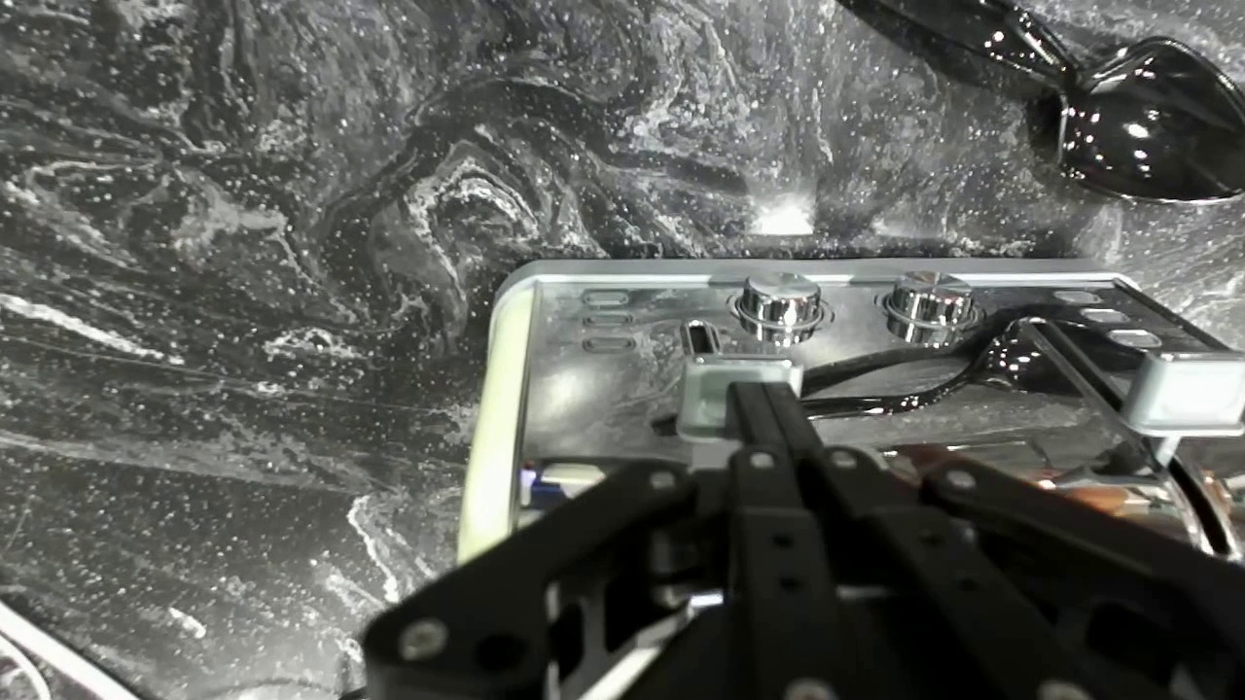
(1) need width of the knob seen at 780,297
(in cm)
Solution: 3.1 cm
